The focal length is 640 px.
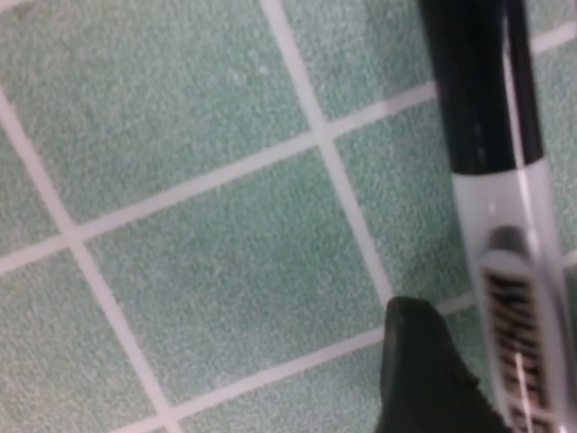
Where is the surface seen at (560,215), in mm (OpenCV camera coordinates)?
(46, 0, 112)

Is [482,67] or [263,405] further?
[263,405]

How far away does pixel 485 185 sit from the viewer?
0.331 ft

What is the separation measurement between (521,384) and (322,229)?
42mm

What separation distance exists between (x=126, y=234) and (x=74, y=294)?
0.047 ft

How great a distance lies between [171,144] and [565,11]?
6.6cm

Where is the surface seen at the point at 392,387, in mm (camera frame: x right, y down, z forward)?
(13, 22, 82)

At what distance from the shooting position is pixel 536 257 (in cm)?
10.3

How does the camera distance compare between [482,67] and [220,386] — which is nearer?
[482,67]

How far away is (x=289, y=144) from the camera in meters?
0.106

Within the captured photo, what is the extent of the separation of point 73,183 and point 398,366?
59 mm

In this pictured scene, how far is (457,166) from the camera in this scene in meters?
0.103

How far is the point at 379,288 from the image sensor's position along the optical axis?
11.3cm

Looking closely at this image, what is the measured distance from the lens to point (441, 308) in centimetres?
11.5

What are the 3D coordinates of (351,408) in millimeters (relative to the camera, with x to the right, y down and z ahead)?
(12, 35, 119)

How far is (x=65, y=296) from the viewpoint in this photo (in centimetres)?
11.0

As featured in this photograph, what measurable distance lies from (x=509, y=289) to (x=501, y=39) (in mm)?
39

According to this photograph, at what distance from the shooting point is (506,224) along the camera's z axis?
0.102m

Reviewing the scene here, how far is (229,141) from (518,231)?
0.157 feet

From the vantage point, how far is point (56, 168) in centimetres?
10.4
